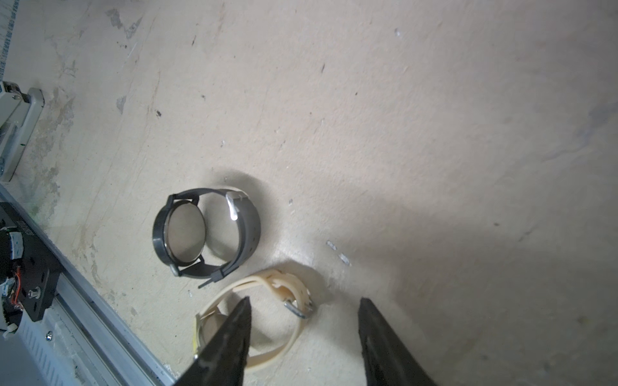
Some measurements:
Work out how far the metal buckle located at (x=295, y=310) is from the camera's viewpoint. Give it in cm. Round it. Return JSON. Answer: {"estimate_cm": 12}
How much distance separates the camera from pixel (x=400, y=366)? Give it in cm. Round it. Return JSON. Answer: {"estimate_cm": 6}
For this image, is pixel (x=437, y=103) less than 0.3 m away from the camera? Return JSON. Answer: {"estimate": true}
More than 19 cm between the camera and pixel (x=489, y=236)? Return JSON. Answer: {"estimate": false}
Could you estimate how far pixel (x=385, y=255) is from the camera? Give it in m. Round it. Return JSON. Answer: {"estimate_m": 0.12}
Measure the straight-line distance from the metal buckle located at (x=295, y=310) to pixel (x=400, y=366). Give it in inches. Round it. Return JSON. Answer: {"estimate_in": 3}
